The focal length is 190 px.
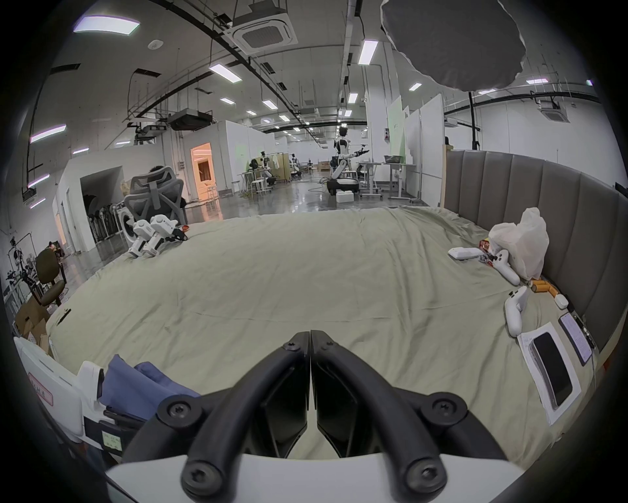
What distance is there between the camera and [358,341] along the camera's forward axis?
27.1cm

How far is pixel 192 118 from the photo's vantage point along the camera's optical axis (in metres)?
4.425

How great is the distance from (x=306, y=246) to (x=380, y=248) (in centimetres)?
23.4

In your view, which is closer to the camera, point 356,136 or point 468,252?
point 468,252

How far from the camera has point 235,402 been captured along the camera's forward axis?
0.147ft

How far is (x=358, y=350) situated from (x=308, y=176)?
6844 millimetres

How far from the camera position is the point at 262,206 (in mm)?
3799

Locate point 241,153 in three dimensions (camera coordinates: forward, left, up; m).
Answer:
(5.960, 2.726, 3.656)

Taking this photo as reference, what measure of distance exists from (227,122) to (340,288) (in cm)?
745.6

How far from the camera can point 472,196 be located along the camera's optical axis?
2.062 ft

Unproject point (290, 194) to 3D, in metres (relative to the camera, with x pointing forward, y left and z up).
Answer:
(4.657, 0.612, 1.490)

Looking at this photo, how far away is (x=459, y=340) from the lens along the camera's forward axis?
0.752ft

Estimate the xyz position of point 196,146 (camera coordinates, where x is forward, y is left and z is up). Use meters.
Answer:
(5.493, 4.592, 4.103)

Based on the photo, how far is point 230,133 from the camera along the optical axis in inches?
211.72

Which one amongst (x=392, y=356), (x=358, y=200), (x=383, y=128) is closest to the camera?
(x=392, y=356)

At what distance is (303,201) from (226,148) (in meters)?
4.271

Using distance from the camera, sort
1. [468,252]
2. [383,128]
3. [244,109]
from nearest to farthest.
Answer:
[468,252] → [383,128] → [244,109]

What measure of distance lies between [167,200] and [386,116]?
5960mm

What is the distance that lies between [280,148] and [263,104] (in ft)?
6.679

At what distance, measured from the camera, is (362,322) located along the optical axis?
1.006 ft

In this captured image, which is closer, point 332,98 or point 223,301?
point 223,301

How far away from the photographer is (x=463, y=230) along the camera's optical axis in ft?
1.912

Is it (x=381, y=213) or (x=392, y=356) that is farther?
(x=381, y=213)
